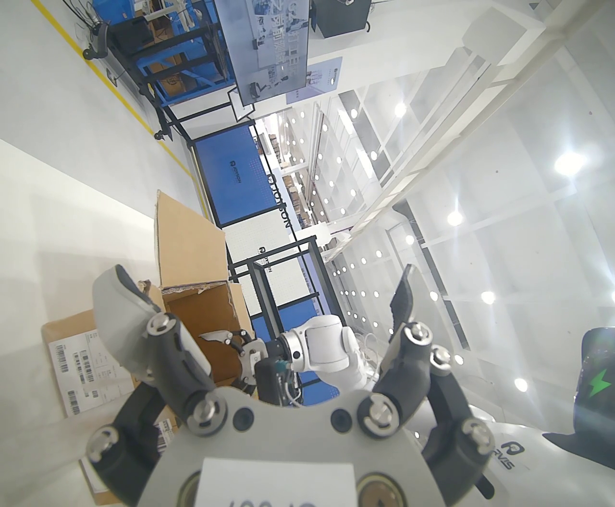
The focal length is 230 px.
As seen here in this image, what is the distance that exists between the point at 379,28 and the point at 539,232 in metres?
4.00

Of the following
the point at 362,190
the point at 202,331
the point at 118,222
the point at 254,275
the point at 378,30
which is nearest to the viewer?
the point at 118,222

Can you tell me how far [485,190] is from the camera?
4.01 meters

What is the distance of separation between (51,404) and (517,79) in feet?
20.17

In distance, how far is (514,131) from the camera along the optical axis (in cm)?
366.7

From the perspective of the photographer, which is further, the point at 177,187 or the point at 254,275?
the point at 177,187

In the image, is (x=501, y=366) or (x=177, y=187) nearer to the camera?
(x=177, y=187)

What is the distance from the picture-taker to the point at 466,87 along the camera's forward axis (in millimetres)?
3737

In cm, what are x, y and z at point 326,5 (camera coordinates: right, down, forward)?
(38.7, -299.3, 251.4)

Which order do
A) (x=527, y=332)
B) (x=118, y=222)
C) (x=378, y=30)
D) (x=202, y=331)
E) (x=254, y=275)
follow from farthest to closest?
1. (x=527, y=332)
2. (x=378, y=30)
3. (x=254, y=275)
4. (x=202, y=331)
5. (x=118, y=222)

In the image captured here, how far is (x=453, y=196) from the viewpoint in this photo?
172.30 inches

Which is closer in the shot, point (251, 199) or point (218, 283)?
point (218, 283)

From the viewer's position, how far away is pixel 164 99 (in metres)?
2.76

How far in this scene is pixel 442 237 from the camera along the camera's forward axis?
4612mm

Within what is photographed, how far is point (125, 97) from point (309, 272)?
9.051 ft

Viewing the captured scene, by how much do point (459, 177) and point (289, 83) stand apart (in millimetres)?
3672

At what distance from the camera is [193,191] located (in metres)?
3.22

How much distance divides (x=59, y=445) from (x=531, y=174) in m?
5.58

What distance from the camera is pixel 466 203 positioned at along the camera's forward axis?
4.24 metres

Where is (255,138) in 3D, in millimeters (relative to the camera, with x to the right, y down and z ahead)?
(-630, -1956, 3730)

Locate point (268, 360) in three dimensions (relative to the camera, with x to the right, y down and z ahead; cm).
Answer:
(-3.6, 14.7, 32.6)

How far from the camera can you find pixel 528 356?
3774mm

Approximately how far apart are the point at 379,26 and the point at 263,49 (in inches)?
84.06
